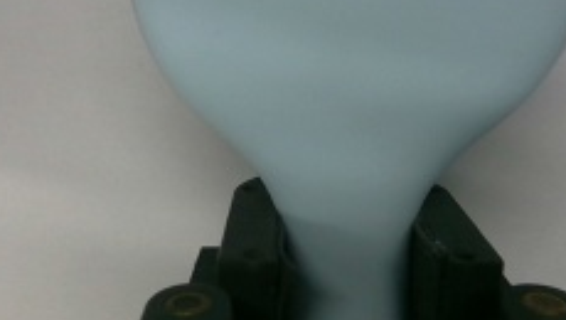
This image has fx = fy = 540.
From the camera's viewpoint, the closer of the light blue hairbrush at (362, 50) and pixel (151, 257) is the light blue hairbrush at (362, 50).
From the lens, pixel (301, 28) is about 2.6 in away.
Looking at pixel (23, 40) and pixel (340, 94), the one further back is pixel (23, 40).
The z-distance from the camera to pixel (301, 208) is 2.8 in.
As far as I can tell, pixel (444, 141) is 2.8 in from the camera.
